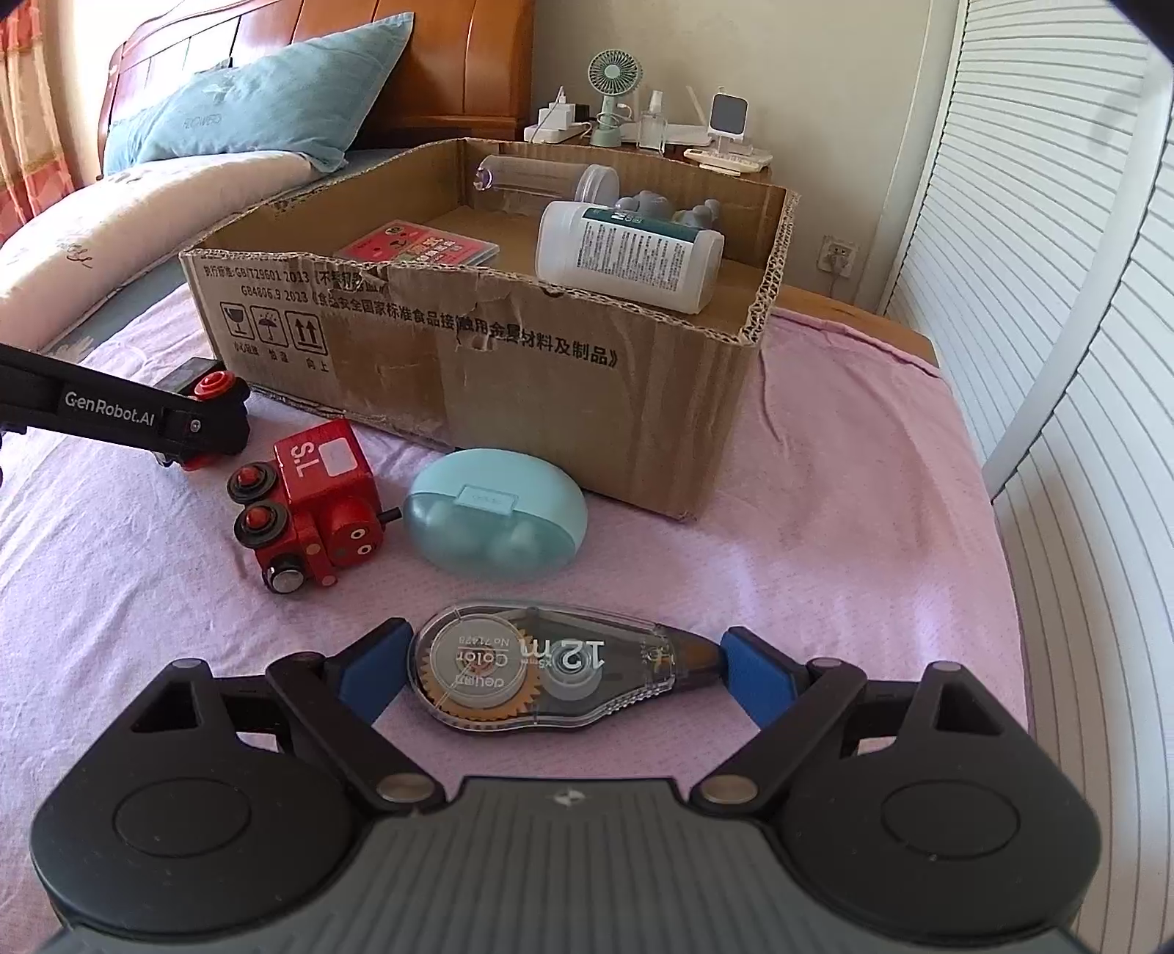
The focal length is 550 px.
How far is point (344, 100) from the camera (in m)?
0.766
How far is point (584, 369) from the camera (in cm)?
15.9
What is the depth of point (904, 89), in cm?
72.3
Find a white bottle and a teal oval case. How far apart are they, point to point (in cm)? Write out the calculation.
White bottle: at (617, 253), depth ≈ 23.5 cm
Teal oval case: at (483, 511), depth ≈ 16.3 cm
Offset across the image ≈ 12.8 cm
Depth offset = 23.5 - 16.3 = 7.2 cm
Straight-line distance = √(offset across the image² + depth offset²) = √(12.8² + 7.2²) = 14.7 cm
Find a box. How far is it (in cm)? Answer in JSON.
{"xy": [617, 392], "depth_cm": 15.9}
